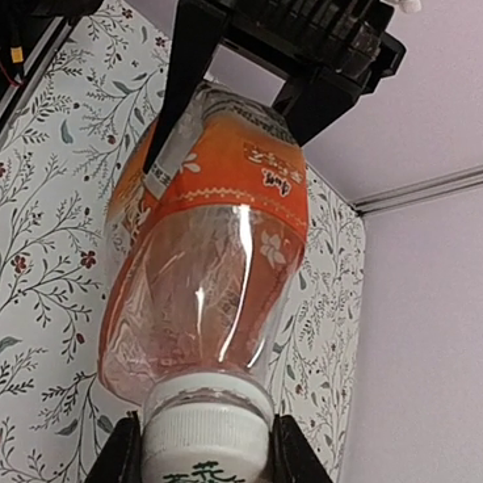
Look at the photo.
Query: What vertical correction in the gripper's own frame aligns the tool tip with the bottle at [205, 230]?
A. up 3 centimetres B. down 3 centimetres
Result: A. up 3 centimetres
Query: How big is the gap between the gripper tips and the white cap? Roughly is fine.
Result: 2 centimetres.
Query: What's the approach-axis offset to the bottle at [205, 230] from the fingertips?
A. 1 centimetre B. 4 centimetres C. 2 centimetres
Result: B. 4 centimetres
